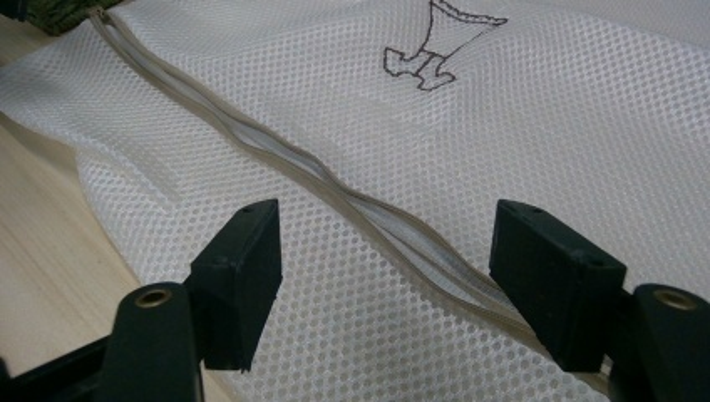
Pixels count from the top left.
[INFO] point (x=339, y=30) z-depth: 209 mm
[INFO] farther one between the zipper at (x=377, y=218) and point (x=54, y=29): point (x=54, y=29)
[INFO] closer: point (x=556, y=79) or point (x=419, y=185): point (x=419, y=185)
